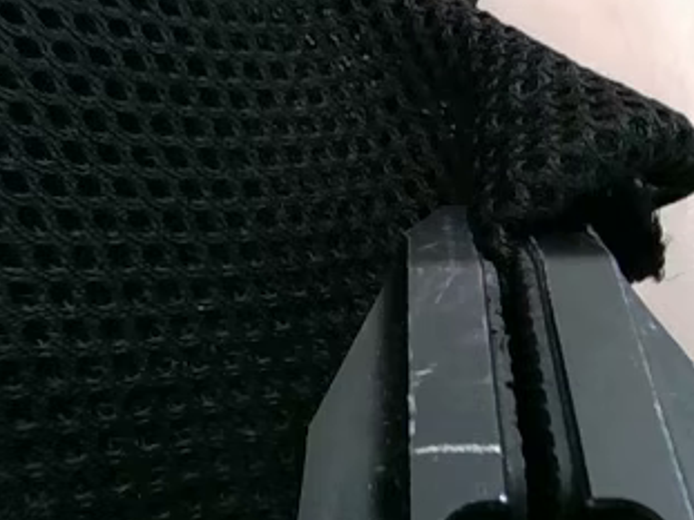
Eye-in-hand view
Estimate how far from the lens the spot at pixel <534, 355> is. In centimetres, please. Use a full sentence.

Measured from the camera, the spot at pixel <534, 355> is 6.8 cm away.

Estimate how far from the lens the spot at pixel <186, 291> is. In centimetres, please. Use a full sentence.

Measured from the camera, the spot at pixel <186, 291> is 9.6 cm away.

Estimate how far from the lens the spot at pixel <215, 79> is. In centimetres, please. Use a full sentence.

Measured from the camera, the spot at pixel <215, 79> is 9.8 cm away.

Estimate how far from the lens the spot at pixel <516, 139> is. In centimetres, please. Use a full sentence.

Measured from the camera, the spot at pixel <516, 139> is 8.5 cm away.

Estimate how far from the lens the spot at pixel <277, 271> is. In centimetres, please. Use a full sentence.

Measured from the camera, the spot at pixel <277, 271> is 10.2 cm away.

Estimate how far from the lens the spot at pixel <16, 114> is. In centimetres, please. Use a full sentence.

Measured from the camera, the spot at pixel <16, 114> is 8.8 cm away.

